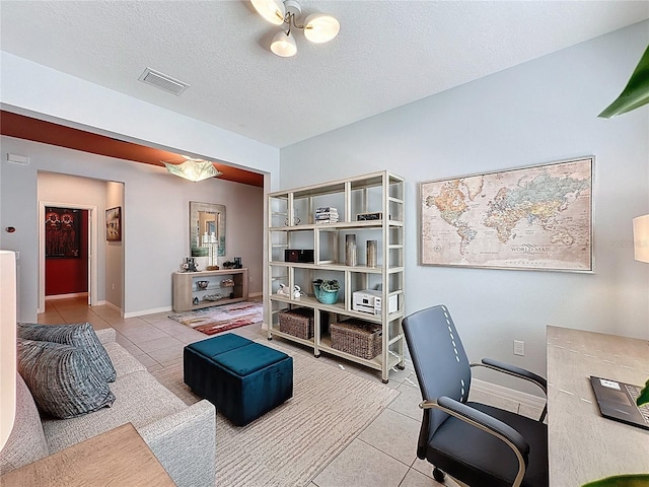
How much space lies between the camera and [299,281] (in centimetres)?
400

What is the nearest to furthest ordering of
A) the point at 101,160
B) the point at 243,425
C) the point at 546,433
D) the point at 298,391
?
the point at 546,433 < the point at 243,425 < the point at 298,391 < the point at 101,160

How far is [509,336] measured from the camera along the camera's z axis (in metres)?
2.40

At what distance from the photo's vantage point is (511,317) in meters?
2.39

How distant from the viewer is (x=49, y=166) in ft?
14.0

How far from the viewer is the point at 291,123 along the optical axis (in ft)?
11.3

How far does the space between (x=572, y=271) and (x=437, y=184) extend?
1.24 meters

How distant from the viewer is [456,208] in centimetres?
262

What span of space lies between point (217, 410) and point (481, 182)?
9.26ft

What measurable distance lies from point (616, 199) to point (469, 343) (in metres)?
1.52

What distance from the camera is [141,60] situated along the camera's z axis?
2287 mm

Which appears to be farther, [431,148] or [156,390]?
[431,148]

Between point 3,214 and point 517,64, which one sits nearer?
point 517,64

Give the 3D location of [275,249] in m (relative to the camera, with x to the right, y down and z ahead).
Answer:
(-0.73, 0.08, 4.29)

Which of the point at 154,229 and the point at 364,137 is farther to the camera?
the point at 154,229

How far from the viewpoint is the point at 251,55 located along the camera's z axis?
2.23 metres

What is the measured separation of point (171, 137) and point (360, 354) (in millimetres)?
3025

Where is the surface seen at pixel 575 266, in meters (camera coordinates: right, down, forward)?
(1.81, 0.16, 2.09)

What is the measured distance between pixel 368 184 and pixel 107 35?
243cm

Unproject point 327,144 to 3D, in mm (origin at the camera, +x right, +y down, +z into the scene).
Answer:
(32, -1262, 3701)

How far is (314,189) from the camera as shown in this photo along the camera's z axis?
340cm

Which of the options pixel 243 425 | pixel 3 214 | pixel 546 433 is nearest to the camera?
pixel 546 433

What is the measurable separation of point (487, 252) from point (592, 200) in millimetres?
759
